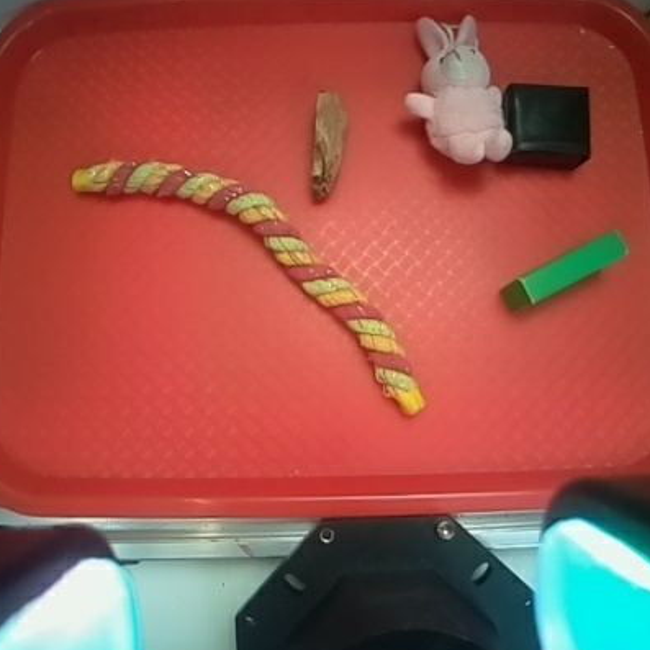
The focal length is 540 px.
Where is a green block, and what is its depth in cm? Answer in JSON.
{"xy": [565, 269], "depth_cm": 27.8}
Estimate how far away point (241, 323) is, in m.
0.288
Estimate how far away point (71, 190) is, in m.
0.292
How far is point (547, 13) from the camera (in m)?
0.311
